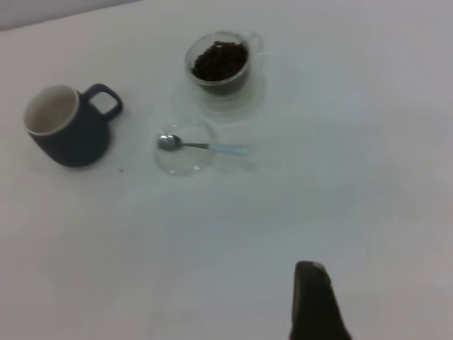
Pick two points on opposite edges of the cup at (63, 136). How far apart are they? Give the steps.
Actual size ≈ 9.8 cm
Edge pixels: (54, 161), (80, 93)
Size in pixels = √((80 - 54)² + (161 - 93)²) = 73 px
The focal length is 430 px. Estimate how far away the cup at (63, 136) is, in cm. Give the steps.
Depth = focal length · actual size / size in pixels = 430 · 9.8 / 73 = 57.7 cm
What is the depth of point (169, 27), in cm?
69.5
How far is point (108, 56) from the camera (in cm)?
69.4
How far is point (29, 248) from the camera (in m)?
0.56
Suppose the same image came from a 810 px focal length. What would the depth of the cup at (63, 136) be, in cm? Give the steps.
Depth = focal length · actual size / size in pixels = 810 · 9.8 / 73 = 108.7 cm
